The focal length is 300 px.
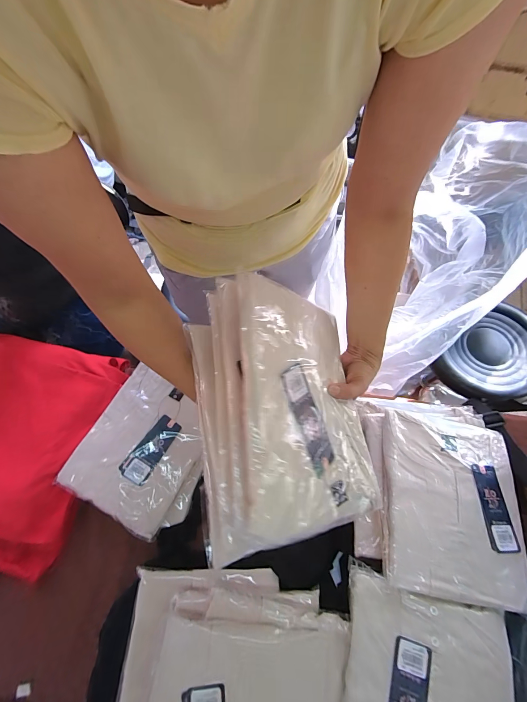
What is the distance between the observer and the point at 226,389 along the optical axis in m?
0.319

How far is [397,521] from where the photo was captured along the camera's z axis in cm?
43.5

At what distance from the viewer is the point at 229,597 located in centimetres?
39.9

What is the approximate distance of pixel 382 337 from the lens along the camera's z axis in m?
0.447

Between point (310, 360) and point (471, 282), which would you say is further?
point (471, 282)

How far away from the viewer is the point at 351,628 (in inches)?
16.06

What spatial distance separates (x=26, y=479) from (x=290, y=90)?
2.285 ft

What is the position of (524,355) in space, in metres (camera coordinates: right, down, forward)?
(0.708, 0.013, 0.803)

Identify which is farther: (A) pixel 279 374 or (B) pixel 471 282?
(B) pixel 471 282

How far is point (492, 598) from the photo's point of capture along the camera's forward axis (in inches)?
16.01

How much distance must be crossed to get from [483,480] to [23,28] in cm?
67.9

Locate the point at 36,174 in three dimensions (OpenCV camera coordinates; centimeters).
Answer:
(-14.8, -11.5, 19.4)

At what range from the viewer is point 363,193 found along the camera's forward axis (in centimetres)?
35.4

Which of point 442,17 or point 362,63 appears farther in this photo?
point 362,63

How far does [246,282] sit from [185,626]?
0.432 metres

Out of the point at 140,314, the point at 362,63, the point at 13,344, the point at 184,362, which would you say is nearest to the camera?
the point at 362,63

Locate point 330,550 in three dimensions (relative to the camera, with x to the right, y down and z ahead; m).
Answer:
(0.115, 0.341, 0.505)

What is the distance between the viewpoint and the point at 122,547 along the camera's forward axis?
518 mm

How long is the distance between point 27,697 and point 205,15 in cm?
84.0

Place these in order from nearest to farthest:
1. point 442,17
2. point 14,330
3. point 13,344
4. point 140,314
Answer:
point 442,17 < point 140,314 < point 13,344 < point 14,330

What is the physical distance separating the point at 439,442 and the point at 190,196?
0.523 meters

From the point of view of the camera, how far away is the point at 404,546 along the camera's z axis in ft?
1.378

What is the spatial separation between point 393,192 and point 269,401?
0.889 ft
